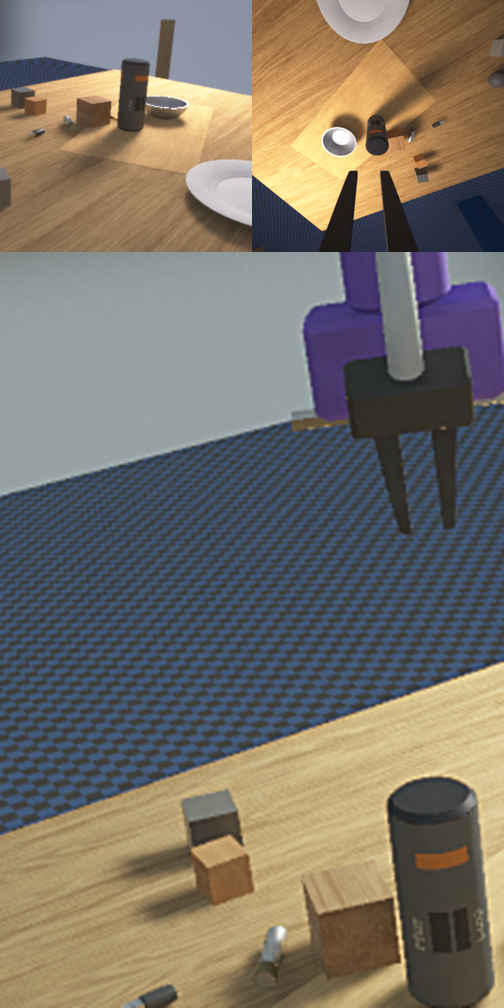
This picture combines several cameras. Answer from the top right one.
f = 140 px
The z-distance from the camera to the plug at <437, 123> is 17.4 inches.
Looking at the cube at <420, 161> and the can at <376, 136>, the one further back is the cube.
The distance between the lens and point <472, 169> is 21.3 inches.
